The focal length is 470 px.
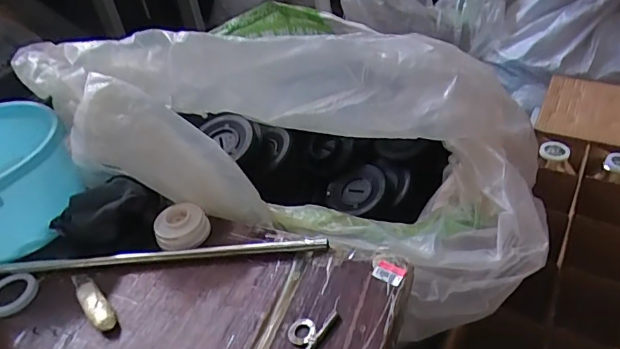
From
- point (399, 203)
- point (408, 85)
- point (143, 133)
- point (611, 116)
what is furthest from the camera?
point (611, 116)

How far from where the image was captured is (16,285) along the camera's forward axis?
60.5cm

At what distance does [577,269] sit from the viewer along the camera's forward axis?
72.8cm

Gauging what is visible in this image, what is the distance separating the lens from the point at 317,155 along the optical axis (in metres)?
0.98

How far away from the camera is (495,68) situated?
156.6cm

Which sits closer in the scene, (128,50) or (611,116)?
(128,50)

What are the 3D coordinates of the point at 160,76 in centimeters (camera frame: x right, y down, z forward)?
(-23.1, -15.3, 73.9)

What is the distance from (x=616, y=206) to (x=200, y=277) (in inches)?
29.76

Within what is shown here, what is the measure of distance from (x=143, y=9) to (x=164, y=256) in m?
1.79

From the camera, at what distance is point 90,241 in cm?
62.1

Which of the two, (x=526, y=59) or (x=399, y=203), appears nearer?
(x=399, y=203)

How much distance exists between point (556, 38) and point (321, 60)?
1.24 meters

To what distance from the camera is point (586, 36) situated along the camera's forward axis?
146.4 cm

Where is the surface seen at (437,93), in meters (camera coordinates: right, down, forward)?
(0.185, -0.117, 0.662)

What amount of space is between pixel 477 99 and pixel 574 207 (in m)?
0.33

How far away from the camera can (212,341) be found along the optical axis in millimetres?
507

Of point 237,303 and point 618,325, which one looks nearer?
point 237,303

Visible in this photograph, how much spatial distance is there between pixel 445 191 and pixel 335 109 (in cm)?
21.3

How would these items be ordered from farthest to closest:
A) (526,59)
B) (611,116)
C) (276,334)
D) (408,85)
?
(526,59)
(611,116)
(408,85)
(276,334)

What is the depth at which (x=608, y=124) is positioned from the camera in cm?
106.3

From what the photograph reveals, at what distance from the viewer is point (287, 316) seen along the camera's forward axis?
0.52 meters

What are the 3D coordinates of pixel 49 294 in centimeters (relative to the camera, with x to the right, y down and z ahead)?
(-31.7, 14.7, 59.5)

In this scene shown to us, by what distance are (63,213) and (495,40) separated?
5.288 feet
